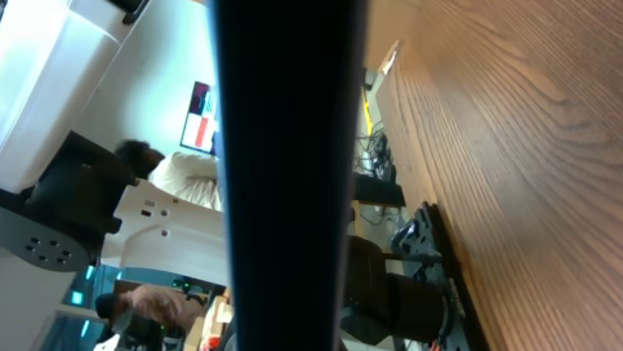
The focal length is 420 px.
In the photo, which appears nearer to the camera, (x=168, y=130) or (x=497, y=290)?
(x=497, y=290)

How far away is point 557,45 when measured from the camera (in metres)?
0.42

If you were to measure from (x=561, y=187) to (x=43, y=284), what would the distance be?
452.7cm

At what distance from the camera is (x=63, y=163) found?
12.38 inches

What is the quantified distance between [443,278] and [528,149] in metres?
0.16

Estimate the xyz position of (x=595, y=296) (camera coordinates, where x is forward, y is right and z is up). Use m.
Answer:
(0.319, 0.210, -0.089)

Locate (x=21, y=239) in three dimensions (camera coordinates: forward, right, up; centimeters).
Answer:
(30.5, -21.8, -4.8)

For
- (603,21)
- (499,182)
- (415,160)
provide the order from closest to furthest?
(603,21), (499,182), (415,160)

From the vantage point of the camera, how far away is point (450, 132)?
56.6 centimetres

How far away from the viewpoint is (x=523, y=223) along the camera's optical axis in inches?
15.89

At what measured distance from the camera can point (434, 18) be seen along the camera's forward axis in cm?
71.4

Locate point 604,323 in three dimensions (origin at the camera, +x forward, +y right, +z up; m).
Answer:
(0.308, 0.208, -0.105)

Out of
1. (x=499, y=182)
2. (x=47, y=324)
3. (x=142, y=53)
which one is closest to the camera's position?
(x=499, y=182)

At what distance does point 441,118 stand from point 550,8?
191 millimetres

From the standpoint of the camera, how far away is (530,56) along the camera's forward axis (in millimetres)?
459

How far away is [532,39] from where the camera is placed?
465mm

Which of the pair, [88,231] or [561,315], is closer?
[88,231]

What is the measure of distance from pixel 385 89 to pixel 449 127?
0.937ft

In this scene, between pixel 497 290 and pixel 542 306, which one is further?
pixel 497 290

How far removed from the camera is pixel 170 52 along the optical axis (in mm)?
3471

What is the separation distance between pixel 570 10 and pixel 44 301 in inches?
178.05

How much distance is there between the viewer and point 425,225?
0.52 metres

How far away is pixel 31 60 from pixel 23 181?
10.6cm
